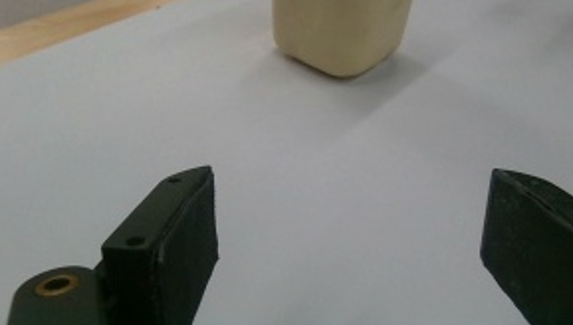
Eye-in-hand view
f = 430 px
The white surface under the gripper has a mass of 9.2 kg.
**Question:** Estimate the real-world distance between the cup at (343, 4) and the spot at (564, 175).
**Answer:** approximately 17.0 cm

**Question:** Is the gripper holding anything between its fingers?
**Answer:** No, nothing

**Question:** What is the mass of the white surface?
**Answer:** The white surface has a mass of 9.2 kg.

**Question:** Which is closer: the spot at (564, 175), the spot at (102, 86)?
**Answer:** the spot at (564, 175)

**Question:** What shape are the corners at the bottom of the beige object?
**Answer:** Rounded

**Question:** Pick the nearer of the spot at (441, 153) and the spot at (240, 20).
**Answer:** the spot at (441, 153)

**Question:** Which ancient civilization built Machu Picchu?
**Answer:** The Inca

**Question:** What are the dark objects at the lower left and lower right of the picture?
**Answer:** They are the two fingers of a gripper.

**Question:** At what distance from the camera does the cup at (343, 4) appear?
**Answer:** approximately 27.6 cm

